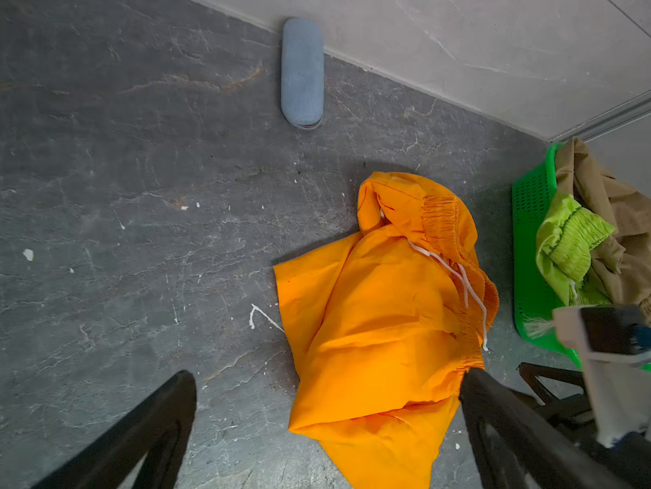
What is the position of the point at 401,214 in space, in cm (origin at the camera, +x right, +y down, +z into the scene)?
(10.6, -3.9, 37.4)

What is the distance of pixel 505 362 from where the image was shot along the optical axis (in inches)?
18.18

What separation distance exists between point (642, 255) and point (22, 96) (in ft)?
3.003

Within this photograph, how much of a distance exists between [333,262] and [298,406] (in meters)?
0.152

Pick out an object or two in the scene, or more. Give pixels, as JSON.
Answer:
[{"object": "green perforated plastic basket", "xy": [529, 262]}]

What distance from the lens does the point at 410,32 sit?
0.426 metres

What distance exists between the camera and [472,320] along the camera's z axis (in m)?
0.374

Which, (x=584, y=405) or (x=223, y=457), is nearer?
(x=584, y=405)

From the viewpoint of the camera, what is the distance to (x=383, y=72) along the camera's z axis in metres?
0.485

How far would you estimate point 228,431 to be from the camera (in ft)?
0.936

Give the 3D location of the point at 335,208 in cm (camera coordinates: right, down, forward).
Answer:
(1.4, -4.8, 38.4)

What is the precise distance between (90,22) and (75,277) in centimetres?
26.6

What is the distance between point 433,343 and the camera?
31.5cm

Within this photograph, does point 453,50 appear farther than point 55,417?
Yes

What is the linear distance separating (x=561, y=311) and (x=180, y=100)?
1.447 feet

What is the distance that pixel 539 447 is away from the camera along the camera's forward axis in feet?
0.214

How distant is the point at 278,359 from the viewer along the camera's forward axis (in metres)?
0.317
